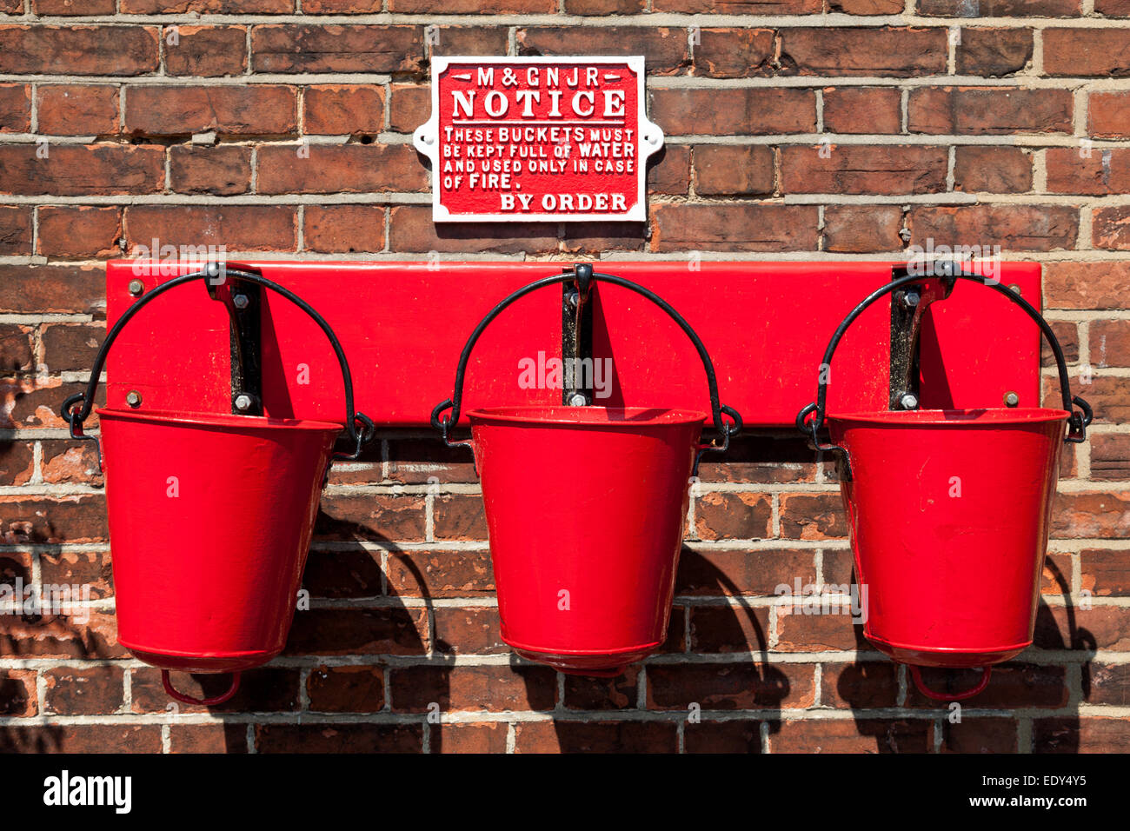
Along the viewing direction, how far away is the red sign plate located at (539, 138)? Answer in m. Roughly 1.64 m.
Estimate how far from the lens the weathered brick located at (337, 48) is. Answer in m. Roughly 1.64 m.
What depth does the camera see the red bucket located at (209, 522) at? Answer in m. Roughly 1.41 m.
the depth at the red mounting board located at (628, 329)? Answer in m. Roughly 1.61 m.
